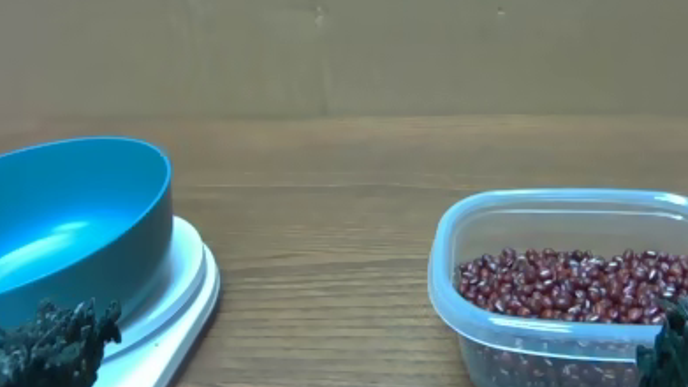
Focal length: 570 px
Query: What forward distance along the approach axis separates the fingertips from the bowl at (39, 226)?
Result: Projected onto the approach axis, the distance from the fingertips to the bowl at (39, 226) comes to 24.9cm.
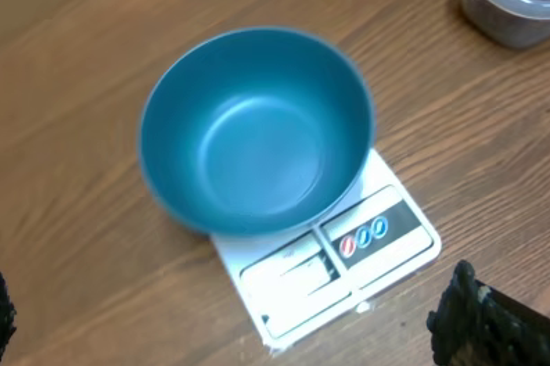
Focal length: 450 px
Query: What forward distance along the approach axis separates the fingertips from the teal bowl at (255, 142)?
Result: Projected onto the approach axis, the distance from the fingertips to the teal bowl at (255, 142) comes to 26.8cm.
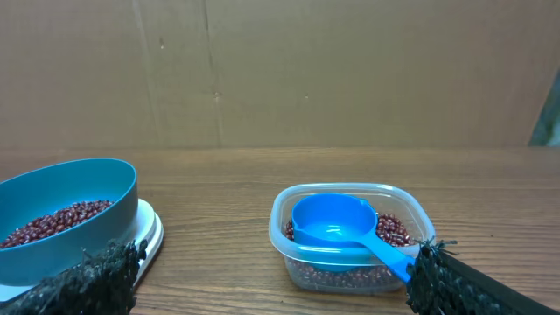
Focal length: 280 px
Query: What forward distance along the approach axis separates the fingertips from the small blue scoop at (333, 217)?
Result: Projected onto the approach axis, the distance from the fingertips to the small blue scoop at (333, 217) comes to 20.1cm.
